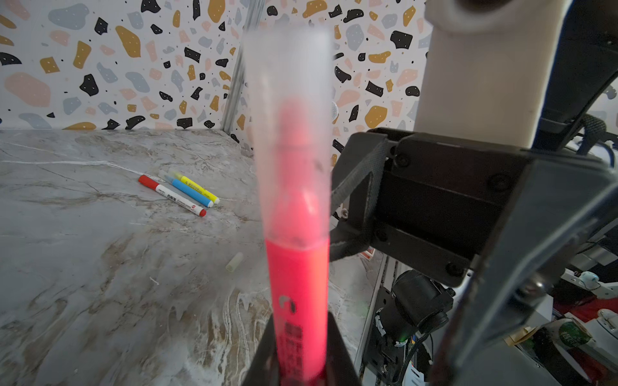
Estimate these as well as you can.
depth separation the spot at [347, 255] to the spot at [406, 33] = 431 millimetres.
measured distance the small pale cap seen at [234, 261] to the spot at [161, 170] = 270 millimetres.
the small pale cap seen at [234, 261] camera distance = 392 millimetres.
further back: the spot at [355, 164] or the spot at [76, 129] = The spot at [76, 129].
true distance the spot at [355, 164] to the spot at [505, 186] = 62 millimetres.
